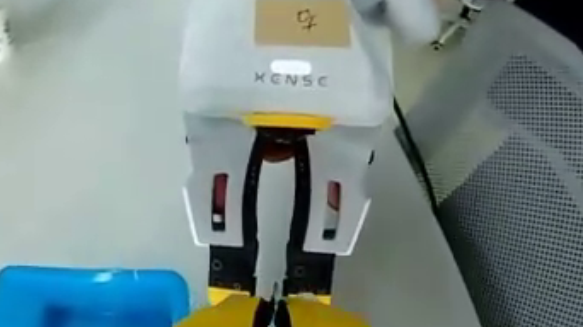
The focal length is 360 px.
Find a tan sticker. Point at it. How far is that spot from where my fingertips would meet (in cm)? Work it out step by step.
Where the fingertips would meet: at (280, 305), depth ≈ 11.6 cm
Tan sticker: at (287, 19), depth ≈ 9.2 cm
Forward = object depth − fingertip depth = 9.2 − 11.6 = -2.4 cm
Right of the fingertips ≈ 0.1 cm
Down from the fingertips ≈ -9.0 cm
Total distance = √(forward² + right² + down²) = √((-2.4)² + 0.1² + (-9.0)²) = 9.3 cm
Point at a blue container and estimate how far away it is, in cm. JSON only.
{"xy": [60, 321], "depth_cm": 18.7}
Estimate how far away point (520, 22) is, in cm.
22.7
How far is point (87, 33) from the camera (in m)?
0.487
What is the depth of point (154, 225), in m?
0.253
